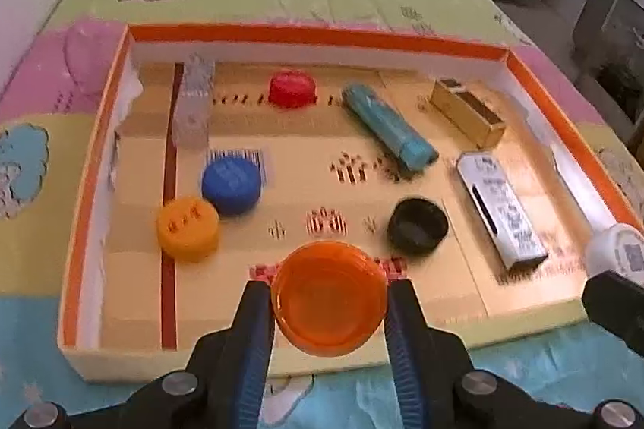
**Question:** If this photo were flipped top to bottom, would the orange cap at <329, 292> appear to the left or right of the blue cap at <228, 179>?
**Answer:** right

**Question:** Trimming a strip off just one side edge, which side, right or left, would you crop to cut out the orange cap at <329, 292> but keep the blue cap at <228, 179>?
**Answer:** right

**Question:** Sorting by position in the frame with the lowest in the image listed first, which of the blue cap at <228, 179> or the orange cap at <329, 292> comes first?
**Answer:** the orange cap

